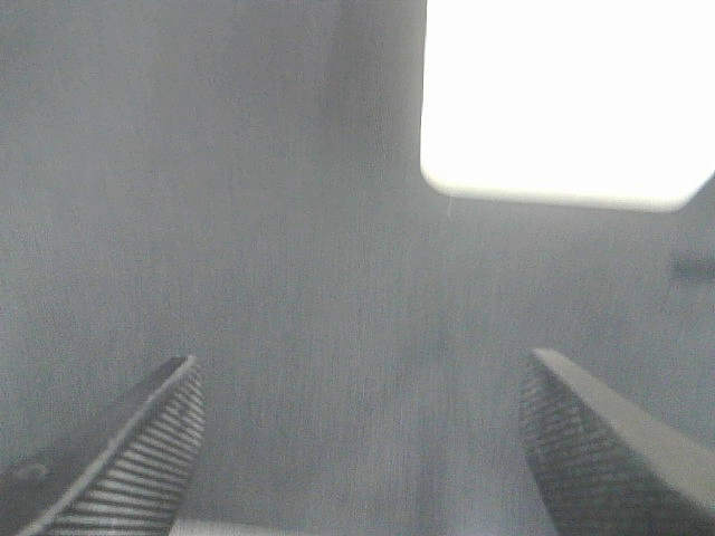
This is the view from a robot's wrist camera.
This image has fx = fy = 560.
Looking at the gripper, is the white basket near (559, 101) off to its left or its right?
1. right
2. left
1
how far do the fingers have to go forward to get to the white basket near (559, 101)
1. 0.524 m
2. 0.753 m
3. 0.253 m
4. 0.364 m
3
